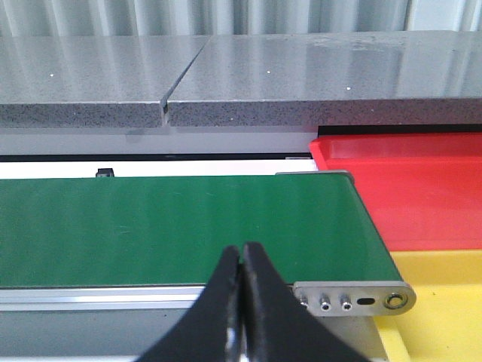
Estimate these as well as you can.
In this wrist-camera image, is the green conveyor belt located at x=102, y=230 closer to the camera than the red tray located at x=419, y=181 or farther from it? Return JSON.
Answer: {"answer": "closer"}
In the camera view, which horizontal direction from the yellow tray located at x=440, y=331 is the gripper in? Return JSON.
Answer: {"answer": "left"}
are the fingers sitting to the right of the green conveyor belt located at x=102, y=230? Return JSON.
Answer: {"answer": true}
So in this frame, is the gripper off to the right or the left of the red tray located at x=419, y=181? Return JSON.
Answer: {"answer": "left"}
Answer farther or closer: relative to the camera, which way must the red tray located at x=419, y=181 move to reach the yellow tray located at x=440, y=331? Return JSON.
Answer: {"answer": "closer"}
